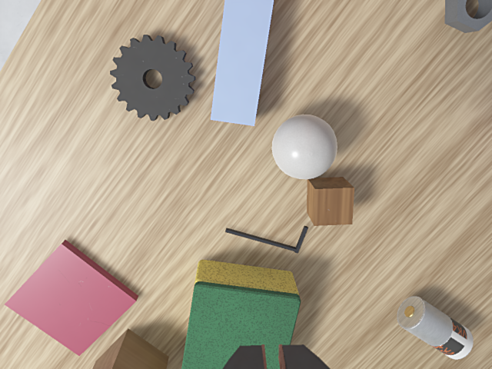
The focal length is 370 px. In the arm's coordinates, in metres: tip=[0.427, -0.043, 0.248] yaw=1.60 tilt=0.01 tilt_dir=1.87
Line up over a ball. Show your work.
Ball: at (304, 147)
Where the gripper would land: (247, 188)
Offset right in the picture ≈ 0.031 m
Offset up in the picture ≈ 0.037 m
Picture right, in the arm's axes = (cos(yaw), sin(yaw)) = (cos(1.60), sin(1.60)) = (-0.029, 1.000)
Picture up, in the arm's axes = (-sin(yaw), cos(yaw)) = (-1.000, -0.029)
Move = offset right * picture right + offset up * picture up = 0.031 * (-0.029, 1.000) + 0.037 * (-1.000, -0.029) = (-0.038, 0.030) m
Target = tip + move = (0.427, -0.043) + (-0.038, 0.030) = (0.389, -0.013) m
Distance to move = sqrt((-0.038)^2 + 0.030^2) = 0.048 m
Already lined up (within 0.02 m)? 0.048 >= 0.02, so no
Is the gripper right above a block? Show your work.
Block: at (330, 201)
Where the gripper would land: (247, 188)
Offset right in the picture ≈ 0.052 m
Offset up in the picture ≈ -0.001 m
Picture right, in the arm's axes = (cos(yaw), sin(yaw)) = (cos(1.60), sin(1.60)) = (-0.029, 1.000)
Picture up, in the arm's axes = (-sin(yaw), cos(yaw)) = (-1.000, -0.029)
Move = offset right * picture right + offset up * picture up = 0.052 * (-0.029, 1.000) + (-0.001) * (-1.000, -0.029) = (-0.001, 0.052) m
Target = tip + move = (0.427, -0.043) + (-0.001, 0.052) = (0.426, 0.009) m
Distance to move = sqrt((-0.001)^2 + 0.052^2) = 0.052 m
Lined up (within 0.02 m)? 0.052 >= 0.02, so no
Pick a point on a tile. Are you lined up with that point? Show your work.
Tile: at (71, 298)
Where the gripper would land: (247, 188)
Offset right in the picture ≈ -0.126 m
Offset up in the picture ≈ -0.080 m
Picture right, in the arm's axes = (cos(yaw), sin(yaw)) = (cos(1.60), sin(1.60)) = (-0.029, 1.000)
Picture up, in the arm's axes = (-sin(yaw), cos(yaw)) = (-1.000, -0.029)
Move = offset right * picture right + offset up * picture up = -0.126 * (-0.029, 1.000) + (-0.080) * (-1.000, -0.029) = (0.084, -0.124) m
Target = tip + move = (0.427, -0.043) + (0.084, -0.124) = (0.511, -0.167) m
Distance to move = sqrt(0.084^2 + (-0.124)^2) = 0.150 m
Lined up (within 0.02 m)? 0.150 >= 0.02, so no
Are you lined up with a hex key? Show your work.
Hex key: at (270, 241)
Where the gripper would land: (247, 188)
Offset right in the picture ≈ 0.017 m
Offset up in the picture ≈ -0.040 m
Picture right, in the arm's axes = (cos(yaw), sin(yaw)) = (cos(1.60), sin(1.60)) = (-0.029, 1.000)
Picture up, in the arm's axes = (-sin(yaw), cos(yaw)) = (-1.000, -0.029)
Move = offset right * picture right + offset up * picture up = 0.017 * (-0.029, 1.000) + (-0.040) * (-1.000, -0.029) = (0.040, 0.018) m
Target = tip + move = (0.427, -0.043) + (0.040, 0.018) = (0.467, -0.025) m
Distance to move = sqrt(0.040^2 + 0.018^2) = 0.044 m
Lined up (within 0.02 m)? 0.044 >= 0.02, so no
